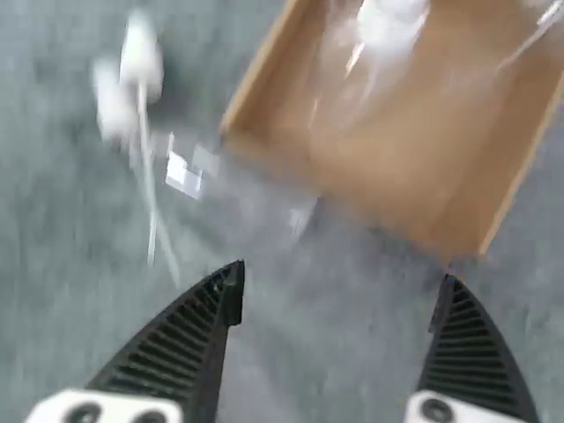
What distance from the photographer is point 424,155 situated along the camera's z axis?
277 mm

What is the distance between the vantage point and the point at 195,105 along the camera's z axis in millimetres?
264

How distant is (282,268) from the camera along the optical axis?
0.842ft

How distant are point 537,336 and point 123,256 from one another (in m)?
0.275

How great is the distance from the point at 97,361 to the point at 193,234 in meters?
0.095

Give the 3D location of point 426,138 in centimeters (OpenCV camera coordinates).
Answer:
(10.2, -4.9, 27.7)

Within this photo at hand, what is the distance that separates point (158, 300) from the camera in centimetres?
25.2

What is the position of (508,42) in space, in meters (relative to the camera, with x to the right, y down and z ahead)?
(0.158, -0.115, 0.277)

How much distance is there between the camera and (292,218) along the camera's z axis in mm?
260

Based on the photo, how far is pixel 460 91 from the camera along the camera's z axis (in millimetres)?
279

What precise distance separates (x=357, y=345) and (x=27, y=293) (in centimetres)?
20.6

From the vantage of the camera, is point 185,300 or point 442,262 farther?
point 442,262

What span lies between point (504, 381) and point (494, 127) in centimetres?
23.6

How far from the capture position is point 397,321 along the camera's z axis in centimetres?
26.0

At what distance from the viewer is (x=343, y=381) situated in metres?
0.256

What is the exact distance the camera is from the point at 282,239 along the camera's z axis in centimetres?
25.9

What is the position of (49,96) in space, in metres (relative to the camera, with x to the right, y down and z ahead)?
(-0.148, -0.073, 0.259)

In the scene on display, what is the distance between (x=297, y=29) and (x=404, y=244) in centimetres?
15.6

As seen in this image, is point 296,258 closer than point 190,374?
No

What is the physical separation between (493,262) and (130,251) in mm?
237

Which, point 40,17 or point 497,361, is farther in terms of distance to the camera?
point 40,17
